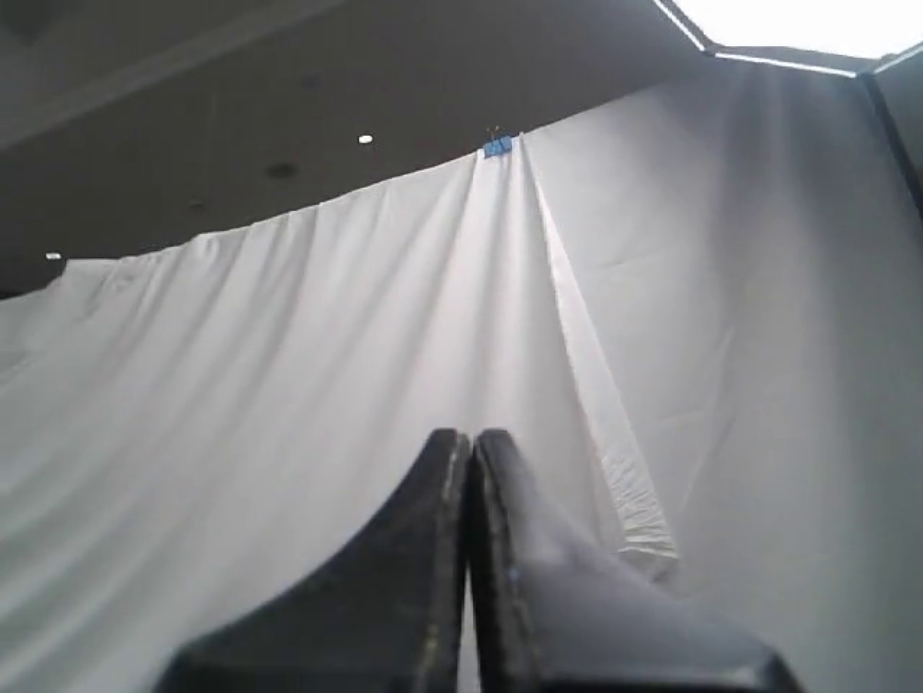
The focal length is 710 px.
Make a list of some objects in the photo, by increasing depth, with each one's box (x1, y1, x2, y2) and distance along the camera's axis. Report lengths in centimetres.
1. white curtain: [0, 66, 923, 693], 109.4 cm
2. blue clip: [483, 136, 513, 159], 121.2 cm

